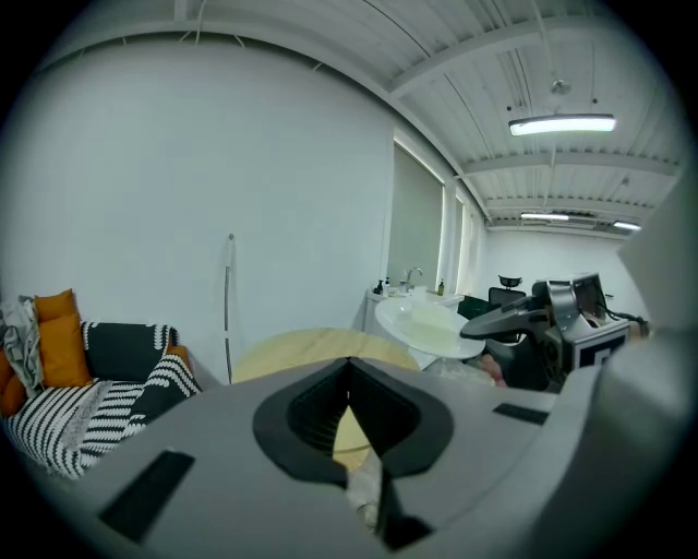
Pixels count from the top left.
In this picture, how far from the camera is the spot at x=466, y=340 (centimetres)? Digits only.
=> 17.1
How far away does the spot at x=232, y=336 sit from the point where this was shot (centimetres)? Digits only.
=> 82.5
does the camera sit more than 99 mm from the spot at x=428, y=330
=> yes
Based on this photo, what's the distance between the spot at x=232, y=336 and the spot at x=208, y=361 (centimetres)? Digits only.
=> 22.9
